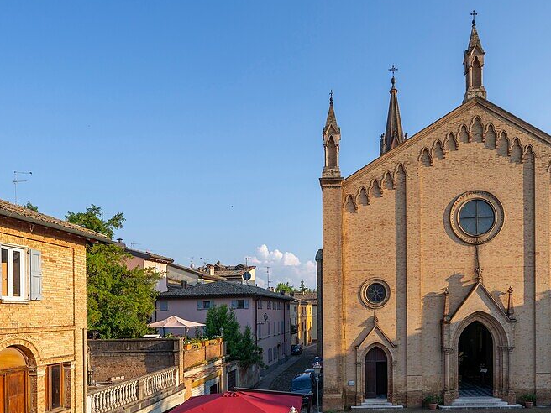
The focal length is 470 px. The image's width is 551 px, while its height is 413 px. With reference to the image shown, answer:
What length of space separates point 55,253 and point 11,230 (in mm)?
1784

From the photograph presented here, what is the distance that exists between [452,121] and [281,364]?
2824 cm

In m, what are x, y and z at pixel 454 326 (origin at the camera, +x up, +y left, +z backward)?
(-6.40, -9.51, -24.74)

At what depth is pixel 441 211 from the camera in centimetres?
2598

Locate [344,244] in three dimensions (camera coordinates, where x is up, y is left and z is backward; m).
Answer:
(-2.15, -3.78, -25.78)

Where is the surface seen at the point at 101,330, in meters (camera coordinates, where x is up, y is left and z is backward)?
(-6.84, 9.60, -25.16)

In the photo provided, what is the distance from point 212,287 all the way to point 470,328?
19962 mm

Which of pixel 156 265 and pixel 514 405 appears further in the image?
pixel 156 265

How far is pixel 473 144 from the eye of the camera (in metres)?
26.4

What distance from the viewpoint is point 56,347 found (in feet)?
41.7

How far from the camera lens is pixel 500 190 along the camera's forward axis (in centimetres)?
2597

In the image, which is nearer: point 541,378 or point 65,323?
point 65,323

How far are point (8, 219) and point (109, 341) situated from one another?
11145 millimetres

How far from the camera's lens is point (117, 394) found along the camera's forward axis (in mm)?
15045

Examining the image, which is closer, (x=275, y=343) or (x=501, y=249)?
(x=501, y=249)

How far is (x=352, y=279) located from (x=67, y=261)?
1600 centimetres

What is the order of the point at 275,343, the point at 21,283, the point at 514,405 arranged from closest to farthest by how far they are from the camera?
the point at 21,283 → the point at 514,405 → the point at 275,343

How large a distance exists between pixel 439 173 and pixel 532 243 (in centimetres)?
611

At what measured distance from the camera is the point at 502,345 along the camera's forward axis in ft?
81.7

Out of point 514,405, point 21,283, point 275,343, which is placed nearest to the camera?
point 21,283

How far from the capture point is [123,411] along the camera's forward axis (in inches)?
587

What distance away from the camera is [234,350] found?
2952 centimetres

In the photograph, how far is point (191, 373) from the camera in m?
21.1
